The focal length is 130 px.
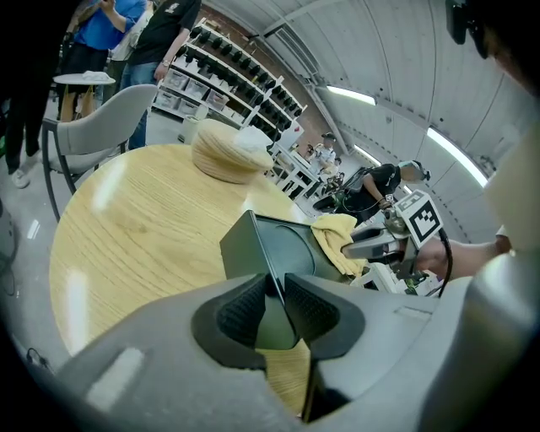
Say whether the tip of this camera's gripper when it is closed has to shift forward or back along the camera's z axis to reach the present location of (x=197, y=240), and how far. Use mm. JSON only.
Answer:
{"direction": "forward", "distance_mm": 57}

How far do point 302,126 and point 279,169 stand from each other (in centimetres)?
282.8

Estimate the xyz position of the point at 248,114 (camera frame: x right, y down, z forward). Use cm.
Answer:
(-57.0, -235.1, 257.4)

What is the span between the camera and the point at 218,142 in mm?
222

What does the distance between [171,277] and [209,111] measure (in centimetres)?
326.8

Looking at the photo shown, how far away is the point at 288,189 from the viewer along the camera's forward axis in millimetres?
2755

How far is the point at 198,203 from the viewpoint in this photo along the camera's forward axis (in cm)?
20.7

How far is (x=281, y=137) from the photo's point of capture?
341.2cm

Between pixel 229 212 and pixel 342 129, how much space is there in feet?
18.500

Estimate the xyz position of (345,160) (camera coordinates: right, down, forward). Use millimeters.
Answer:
(3495, -2492, 5374)

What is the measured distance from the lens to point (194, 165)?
259 millimetres

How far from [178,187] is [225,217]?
0.334ft

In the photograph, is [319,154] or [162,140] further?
[319,154]

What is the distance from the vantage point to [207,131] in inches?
8.42

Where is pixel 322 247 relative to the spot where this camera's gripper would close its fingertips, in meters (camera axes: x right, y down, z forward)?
(0.088, 0.014, 0.120)

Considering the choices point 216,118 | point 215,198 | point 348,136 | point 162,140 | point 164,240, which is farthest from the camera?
point 348,136

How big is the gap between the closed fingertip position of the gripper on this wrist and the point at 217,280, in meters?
0.097

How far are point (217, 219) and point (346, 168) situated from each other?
6.590 metres

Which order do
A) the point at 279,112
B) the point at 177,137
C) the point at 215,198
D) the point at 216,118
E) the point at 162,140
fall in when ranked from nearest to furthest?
the point at 215,198 < the point at 162,140 < the point at 177,137 < the point at 216,118 < the point at 279,112

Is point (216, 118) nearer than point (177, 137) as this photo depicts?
No

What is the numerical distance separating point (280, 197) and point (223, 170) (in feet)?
0.794

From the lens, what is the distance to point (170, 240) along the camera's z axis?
0.139 m

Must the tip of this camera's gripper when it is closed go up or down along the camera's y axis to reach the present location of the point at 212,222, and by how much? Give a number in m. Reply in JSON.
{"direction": "up", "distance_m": 0.037}

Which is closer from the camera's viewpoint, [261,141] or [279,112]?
[261,141]

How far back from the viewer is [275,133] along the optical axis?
296.1 cm

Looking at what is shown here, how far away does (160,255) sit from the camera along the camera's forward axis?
12.0 cm

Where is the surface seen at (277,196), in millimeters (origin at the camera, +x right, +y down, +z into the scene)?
(17, -59, 447)
